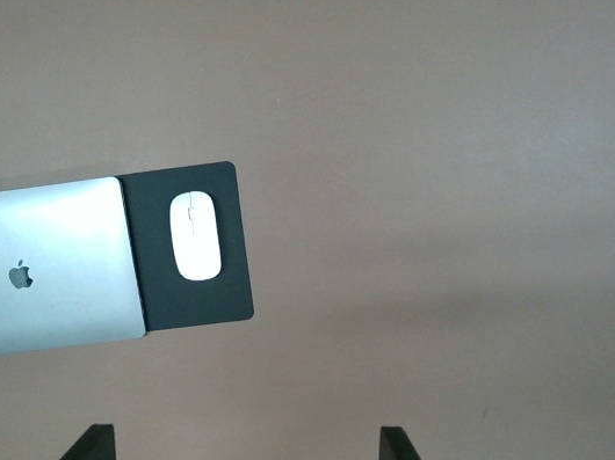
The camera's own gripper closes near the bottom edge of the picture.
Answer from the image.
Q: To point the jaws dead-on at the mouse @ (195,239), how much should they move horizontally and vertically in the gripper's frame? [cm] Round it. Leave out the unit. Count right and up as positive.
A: [-9, 8]
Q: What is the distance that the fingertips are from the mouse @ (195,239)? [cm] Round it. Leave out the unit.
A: 44
